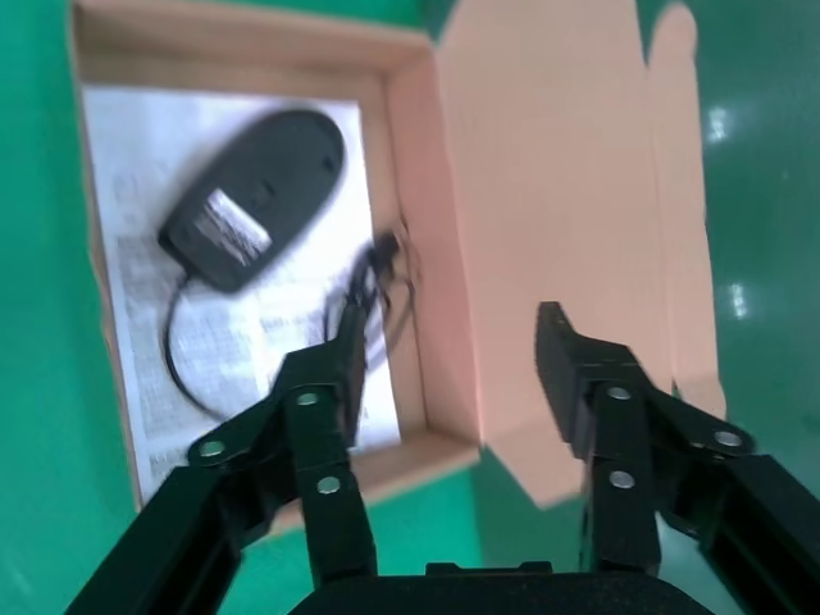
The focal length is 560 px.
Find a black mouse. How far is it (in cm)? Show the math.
Position in the image: (250, 204)
Opposite edges: (186, 271), (330, 119)
Size in the image = sqrt((330 - 186)**2 + (271 - 119)**2) = 209 px
True size ~ 11.7 cm
Distance from the camera = focal length * true size / size in the image = 560 * 11.7 / 209 = 31.3 cm
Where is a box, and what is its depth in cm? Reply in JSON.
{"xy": [533, 133], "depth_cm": 34.0}
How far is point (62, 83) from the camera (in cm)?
26.1
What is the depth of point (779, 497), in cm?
9.0
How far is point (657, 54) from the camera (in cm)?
39.8
